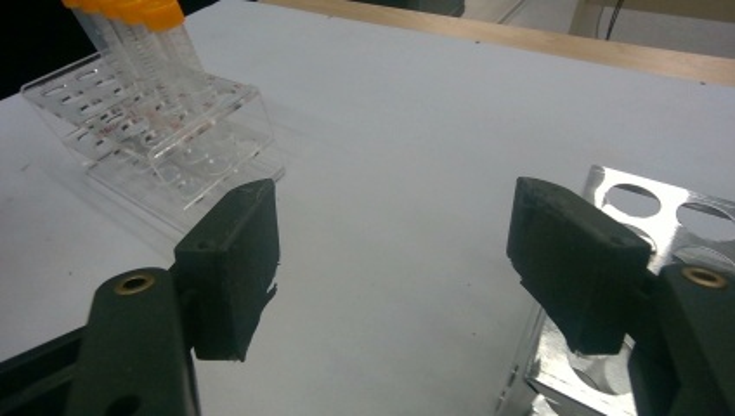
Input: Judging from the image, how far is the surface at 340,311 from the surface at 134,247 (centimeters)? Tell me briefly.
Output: Approximately 15.0 cm.
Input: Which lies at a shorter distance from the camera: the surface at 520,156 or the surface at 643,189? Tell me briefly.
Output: Going with the surface at 643,189.
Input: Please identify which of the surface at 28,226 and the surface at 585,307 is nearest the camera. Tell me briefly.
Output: The closer one is the surface at 585,307.
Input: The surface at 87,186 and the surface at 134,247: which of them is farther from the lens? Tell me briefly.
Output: Probably the surface at 87,186.
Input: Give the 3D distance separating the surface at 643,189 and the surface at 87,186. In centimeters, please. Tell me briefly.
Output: ~36.1 cm
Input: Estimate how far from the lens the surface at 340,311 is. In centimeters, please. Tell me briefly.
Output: That's 20.4 cm.
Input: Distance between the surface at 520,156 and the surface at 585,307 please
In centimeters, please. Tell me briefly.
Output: About 22.0 cm apart.
